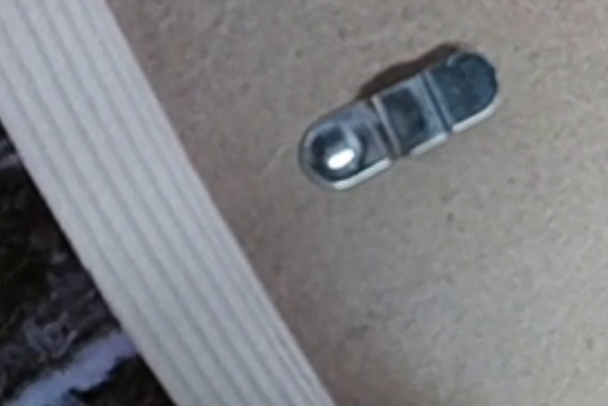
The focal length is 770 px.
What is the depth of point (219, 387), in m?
0.08
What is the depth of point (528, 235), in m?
0.10
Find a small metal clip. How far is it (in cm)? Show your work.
Position in the image: (413, 117)
Edges: (306, 169), (494, 71)
Apparent size = √((494 − 306)² + (169 − 71)²) = 212 px
Real size ≈ 2.7 cm
Distance from the camera = focal length × real size ÷ apparent size = 770 × 2.7 ÷ 212 = 9.8 cm
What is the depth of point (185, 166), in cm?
8.2
